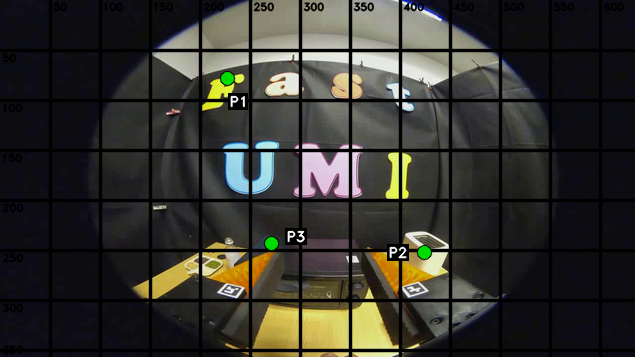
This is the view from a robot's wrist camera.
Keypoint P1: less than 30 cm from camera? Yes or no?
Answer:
no
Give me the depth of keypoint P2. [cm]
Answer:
approx. 42.3 cm
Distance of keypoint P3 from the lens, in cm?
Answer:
approx. 46.6 cm
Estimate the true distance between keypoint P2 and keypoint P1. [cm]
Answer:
approx. 157.0 cm
